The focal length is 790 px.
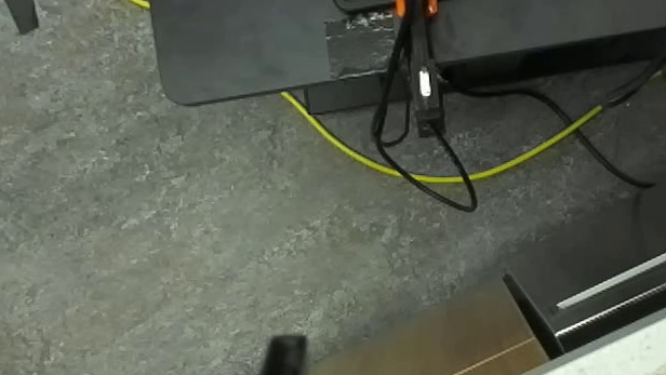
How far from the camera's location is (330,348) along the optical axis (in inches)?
57.87

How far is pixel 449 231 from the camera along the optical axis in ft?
4.68

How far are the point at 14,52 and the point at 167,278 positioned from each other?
53.0 cm

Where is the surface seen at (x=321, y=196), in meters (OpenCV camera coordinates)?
(-0.020, 0.018, 1.472)

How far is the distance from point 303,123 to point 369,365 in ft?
1.84

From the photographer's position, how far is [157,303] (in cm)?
153.6

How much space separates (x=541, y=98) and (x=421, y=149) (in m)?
0.23

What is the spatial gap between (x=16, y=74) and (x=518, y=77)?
96.0cm

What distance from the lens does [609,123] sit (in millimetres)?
1369

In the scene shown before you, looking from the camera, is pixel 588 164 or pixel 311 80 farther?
pixel 588 164

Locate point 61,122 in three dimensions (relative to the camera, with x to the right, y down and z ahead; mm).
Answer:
(-525, -122, 1576)

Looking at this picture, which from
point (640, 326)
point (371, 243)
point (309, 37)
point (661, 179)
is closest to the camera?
point (640, 326)

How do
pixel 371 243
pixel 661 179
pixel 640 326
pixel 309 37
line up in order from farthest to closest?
pixel 371 243
pixel 661 179
pixel 309 37
pixel 640 326

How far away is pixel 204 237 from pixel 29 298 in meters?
0.39

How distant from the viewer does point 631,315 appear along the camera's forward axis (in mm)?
552

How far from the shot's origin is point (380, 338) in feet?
4.24

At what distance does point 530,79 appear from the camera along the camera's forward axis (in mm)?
1387

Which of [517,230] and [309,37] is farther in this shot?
[517,230]

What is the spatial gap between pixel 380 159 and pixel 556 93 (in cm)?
33.0

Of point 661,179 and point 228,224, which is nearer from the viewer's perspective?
point 661,179

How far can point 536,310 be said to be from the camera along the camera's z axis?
738 mm

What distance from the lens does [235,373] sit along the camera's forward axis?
1.50 metres

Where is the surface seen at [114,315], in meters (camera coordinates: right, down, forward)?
(-0.428, 0.251, 1.552)
